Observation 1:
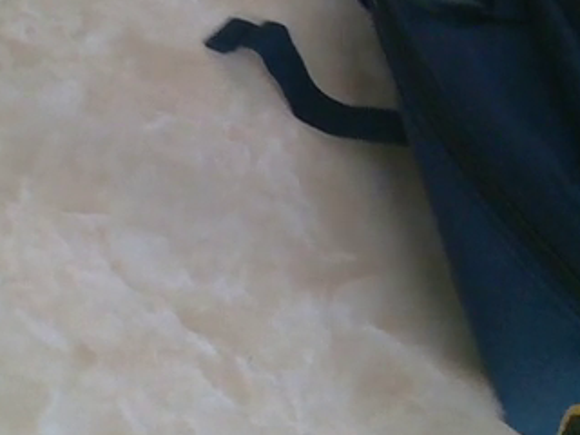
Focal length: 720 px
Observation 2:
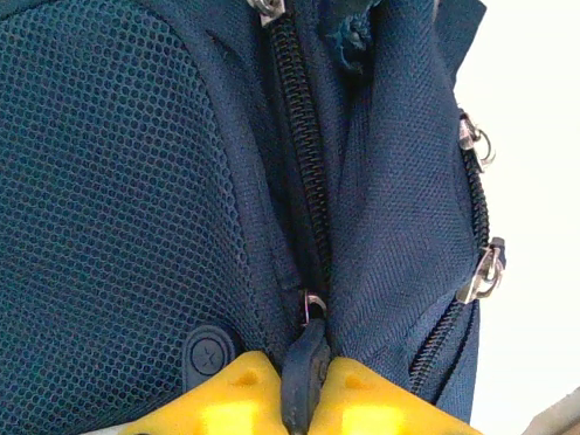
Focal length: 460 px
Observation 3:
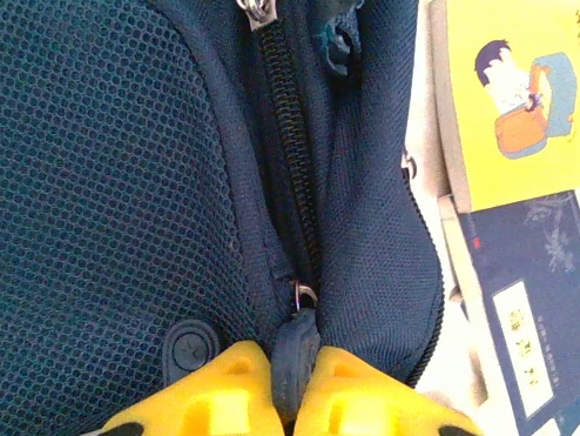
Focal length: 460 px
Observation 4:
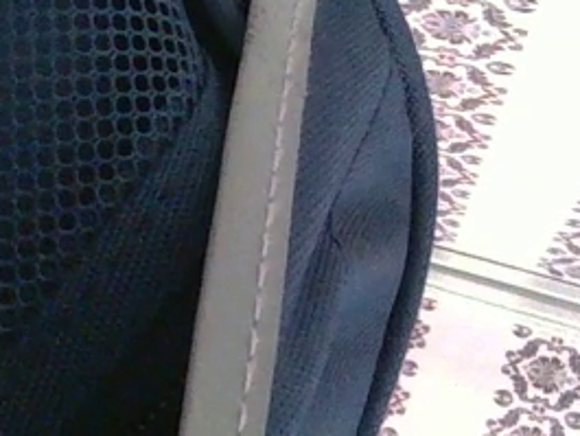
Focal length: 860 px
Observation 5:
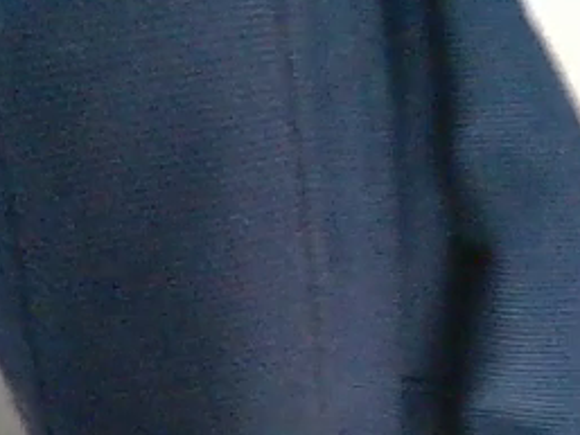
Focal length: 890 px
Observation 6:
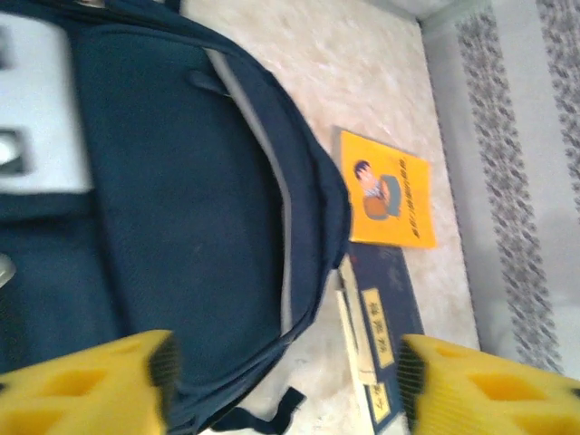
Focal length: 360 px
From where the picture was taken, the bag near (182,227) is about 0.227 metres away.
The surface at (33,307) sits 0.176 metres from the camera.
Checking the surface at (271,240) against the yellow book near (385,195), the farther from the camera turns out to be the yellow book near (385,195).
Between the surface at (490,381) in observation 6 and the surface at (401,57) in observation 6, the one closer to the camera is the surface at (490,381) in observation 6.
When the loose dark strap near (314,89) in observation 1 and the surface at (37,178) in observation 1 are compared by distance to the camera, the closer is the surface at (37,178) in observation 1.
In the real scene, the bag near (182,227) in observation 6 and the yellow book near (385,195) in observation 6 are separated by 0.349 metres, point to point.
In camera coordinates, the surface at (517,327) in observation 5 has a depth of 0.128 metres.
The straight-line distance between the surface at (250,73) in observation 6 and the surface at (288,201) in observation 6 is 0.107 metres.
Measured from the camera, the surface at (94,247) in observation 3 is 0.102 metres away.
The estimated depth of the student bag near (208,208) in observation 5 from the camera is 0.099 metres.
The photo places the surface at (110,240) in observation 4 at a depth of 0.098 metres.
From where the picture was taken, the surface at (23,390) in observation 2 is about 0.112 metres away.
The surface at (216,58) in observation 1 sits 0.392 metres from the camera.
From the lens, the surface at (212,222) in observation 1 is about 0.355 metres away.
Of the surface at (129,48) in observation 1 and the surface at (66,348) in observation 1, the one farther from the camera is the surface at (129,48) in observation 1.
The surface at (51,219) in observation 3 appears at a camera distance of 0.102 metres.
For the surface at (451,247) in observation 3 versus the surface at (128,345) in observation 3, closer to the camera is the surface at (128,345) in observation 3.
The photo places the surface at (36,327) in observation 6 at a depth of 0.177 metres.
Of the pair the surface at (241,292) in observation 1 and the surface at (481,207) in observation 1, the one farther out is the surface at (241,292) in observation 1.
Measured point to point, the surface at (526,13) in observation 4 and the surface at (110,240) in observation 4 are 0.368 metres apart.
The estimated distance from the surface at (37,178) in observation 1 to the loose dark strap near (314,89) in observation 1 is 0.158 metres.
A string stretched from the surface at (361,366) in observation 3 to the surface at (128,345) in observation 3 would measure 0.052 metres.
